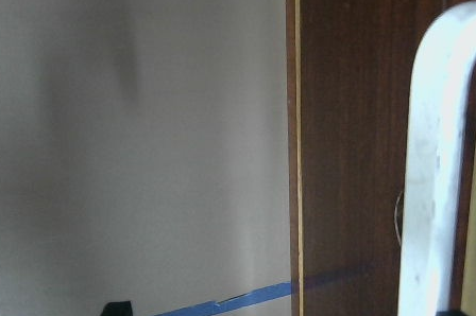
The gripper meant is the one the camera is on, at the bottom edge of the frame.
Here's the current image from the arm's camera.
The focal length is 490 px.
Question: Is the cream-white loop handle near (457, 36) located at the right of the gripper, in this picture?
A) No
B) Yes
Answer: B) Yes

